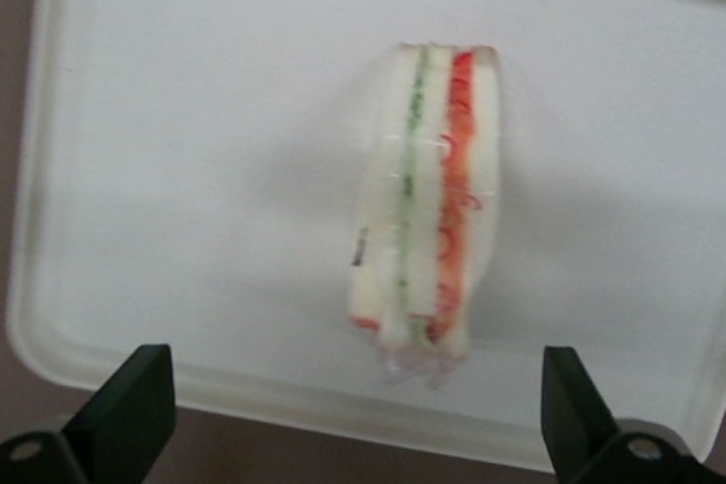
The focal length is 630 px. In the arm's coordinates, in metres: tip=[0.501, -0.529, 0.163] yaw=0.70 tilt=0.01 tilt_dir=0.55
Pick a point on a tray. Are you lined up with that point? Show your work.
Tray: pixel (179, 81)
Spot straight below the gripper: (377, 243)
Gap right in the picture ≈ -0.097 m
Gap up in the picture ≈ 0.065 m
Picture right, in the arm's axes = (cos(yaw), sin(yaw)) = (cos(0.70), sin(0.70)) = (0.765, 0.644)
Picture up, in the arm's axes = (-sin(yaw), cos(yaw)) = (-0.644, 0.765)
Move = gap right × picture right + gap up × picture up = -0.097 × (0.765, 0.644) + 0.065 × (-0.644, 0.765) = (-0.116, -0.013) m
Target = tip + move = (0.501, -0.529) + (-0.116, -0.013) = (0.385, -0.542) m
Distance to move = √((-0.116)² + (-0.013)²) = 0.117 m
Lined up (within 0.02 m)? 0.117 ≥ 0.02, so no
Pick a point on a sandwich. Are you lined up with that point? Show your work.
Sandwich: pixel (428, 204)
Spot straight below the gripper: (377, 243)
Gap right in the picture ≈ 0.021 m
Gap up in the picture ≈ 0.017 m
Picture right, in the arm's axes = (cos(yaw), sin(yaw)) = (cos(0.70), sin(0.70)) = (0.765, 0.644)
Picture up, in the arm's axes = (-sin(yaw), cos(yaw)) = (-0.644, 0.765)
Move = gap right × picture right + gap up × picture up = 0.021 × (0.765, 0.644) + 0.017 × (-0.644, 0.765) = (0.005, 0.027) m
Target = tip + move = (0.501, -0.529) + (0.005, 0.027) = (0.506, -0.502) m
Distance to move = √(0.005² + 0.027²) = 0.027 m
Lined up (within 0.02 m)? 0.027 ≥ 0.02, so no
